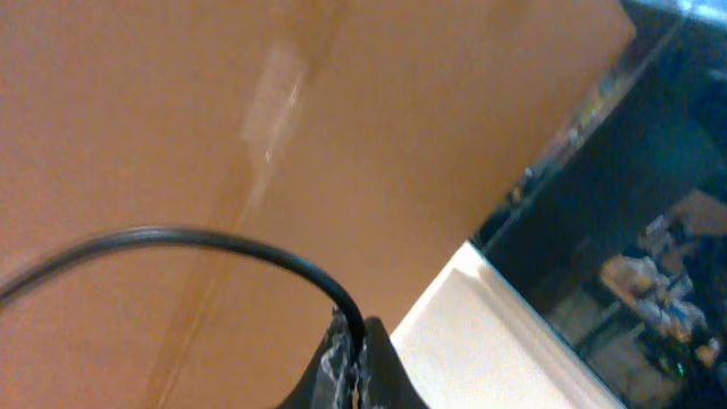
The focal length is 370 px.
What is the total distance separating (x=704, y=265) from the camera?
125.4 cm

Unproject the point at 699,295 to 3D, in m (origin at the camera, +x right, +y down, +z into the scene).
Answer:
(1.154, 0.313, 1.259)

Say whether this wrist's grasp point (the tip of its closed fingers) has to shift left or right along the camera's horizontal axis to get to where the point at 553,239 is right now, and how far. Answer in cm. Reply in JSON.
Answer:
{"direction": "right", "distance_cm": 79.8}

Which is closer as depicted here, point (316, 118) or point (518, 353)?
point (316, 118)

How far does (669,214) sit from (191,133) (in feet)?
5.264

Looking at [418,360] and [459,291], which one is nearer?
[459,291]

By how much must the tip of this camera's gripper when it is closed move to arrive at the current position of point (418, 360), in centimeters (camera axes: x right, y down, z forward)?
(10.3, 26.1, 60.2)

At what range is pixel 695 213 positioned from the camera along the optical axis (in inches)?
50.00

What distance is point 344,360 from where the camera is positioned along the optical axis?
0.070 meters

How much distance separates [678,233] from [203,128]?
5.272 ft

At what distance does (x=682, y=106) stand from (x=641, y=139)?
157 mm

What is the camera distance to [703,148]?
125.7 cm

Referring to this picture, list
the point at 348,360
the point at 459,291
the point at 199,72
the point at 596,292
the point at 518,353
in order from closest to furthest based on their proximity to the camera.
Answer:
the point at 348,360 < the point at 199,72 < the point at 518,353 < the point at 459,291 < the point at 596,292

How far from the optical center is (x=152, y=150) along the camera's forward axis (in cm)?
28.5

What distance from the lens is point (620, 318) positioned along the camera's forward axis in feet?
4.613

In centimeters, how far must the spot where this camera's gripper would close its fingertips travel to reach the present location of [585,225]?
164.2

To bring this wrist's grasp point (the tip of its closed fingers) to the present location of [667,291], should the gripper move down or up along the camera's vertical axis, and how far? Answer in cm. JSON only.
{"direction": "down", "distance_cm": 27.6}

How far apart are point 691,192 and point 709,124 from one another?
0.237m

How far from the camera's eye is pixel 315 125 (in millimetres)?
346

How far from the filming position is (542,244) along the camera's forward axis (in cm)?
157.9

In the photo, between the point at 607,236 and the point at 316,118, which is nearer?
the point at 316,118

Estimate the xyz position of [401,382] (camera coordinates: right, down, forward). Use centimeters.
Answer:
(0.6, 3.0, 6.3)

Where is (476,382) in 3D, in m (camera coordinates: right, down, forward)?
(0.184, 0.291, 0.604)

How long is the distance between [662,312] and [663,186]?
1.491 ft

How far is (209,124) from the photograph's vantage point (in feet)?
0.971

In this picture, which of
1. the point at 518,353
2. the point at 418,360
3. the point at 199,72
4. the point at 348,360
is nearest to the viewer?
the point at 348,360

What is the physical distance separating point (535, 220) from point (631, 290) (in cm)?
42.6
